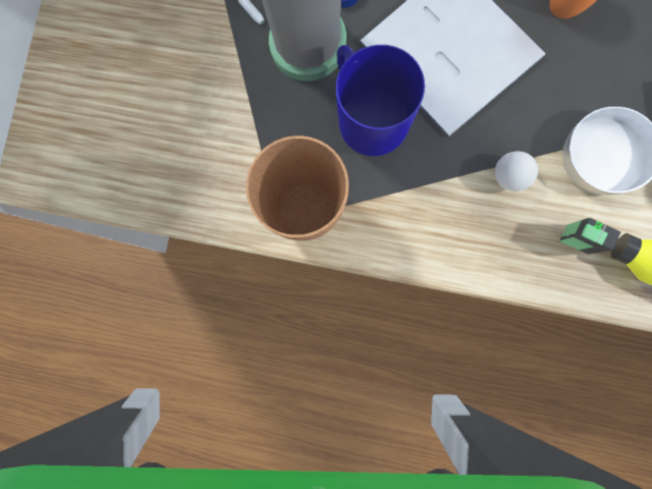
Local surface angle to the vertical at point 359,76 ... 1 deg
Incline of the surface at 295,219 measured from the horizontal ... 0 deg
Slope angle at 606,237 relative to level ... 0 deg
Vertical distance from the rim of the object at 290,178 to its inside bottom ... 131 mm
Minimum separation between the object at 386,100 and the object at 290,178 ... 41 mm
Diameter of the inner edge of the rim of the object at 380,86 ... 82 mm
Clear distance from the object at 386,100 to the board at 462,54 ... 10 mm
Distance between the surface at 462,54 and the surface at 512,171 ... 154 mm
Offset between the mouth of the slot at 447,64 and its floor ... 4 mm
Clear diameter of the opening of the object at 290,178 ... 88 mm
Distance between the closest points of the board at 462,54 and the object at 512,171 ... 58 mm
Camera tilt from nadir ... 6 deg
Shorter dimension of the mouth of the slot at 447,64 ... 11 mm
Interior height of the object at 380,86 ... 102 mm
